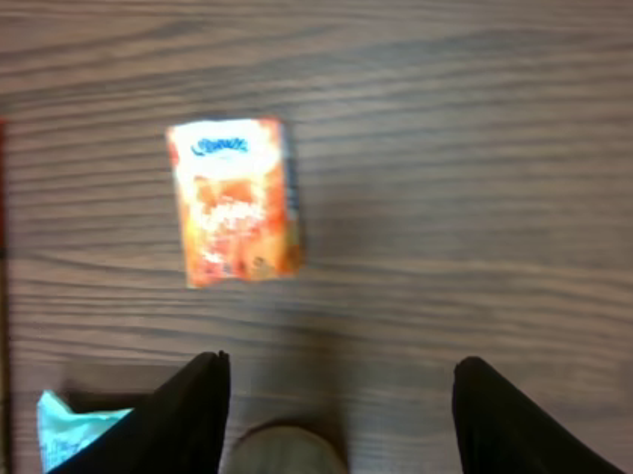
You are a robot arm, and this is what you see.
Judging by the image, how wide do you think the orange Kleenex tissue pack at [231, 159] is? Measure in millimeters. ~52 millimeters
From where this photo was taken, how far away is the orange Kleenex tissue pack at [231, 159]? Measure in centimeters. ~22 centimeters
